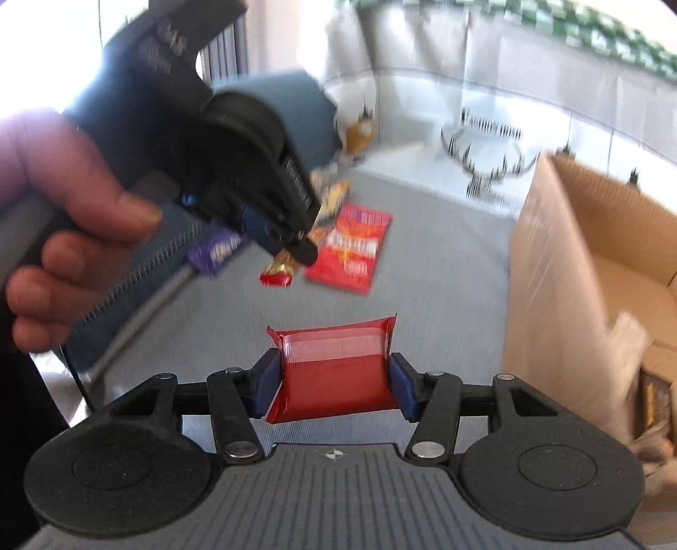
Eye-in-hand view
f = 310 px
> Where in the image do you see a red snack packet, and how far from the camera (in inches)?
x=334, y=372, 5.1 in
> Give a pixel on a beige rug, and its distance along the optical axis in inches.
not in frame
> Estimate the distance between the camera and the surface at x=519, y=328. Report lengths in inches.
8.4
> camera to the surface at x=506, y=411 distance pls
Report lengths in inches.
2.6
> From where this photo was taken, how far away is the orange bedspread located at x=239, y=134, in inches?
orange bedspread not found
